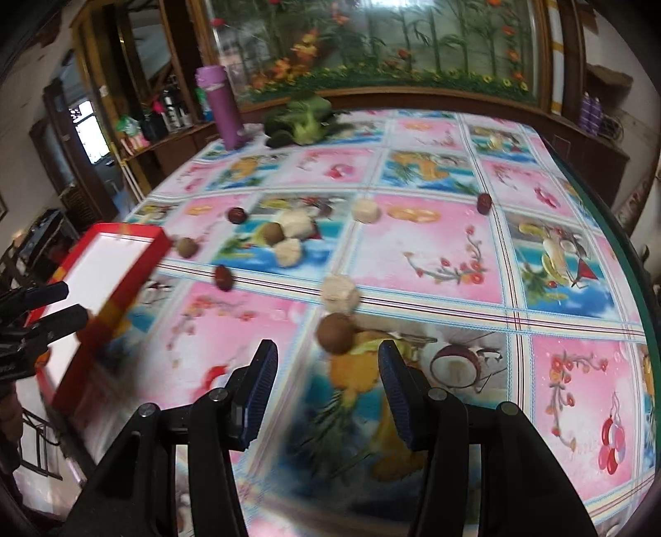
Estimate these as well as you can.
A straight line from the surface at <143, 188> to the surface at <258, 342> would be 231 cm long.
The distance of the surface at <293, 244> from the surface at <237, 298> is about 7 cm.
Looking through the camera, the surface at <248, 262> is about 23 cm away.
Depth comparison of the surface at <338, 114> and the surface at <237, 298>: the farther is the surface at <338, 114>.
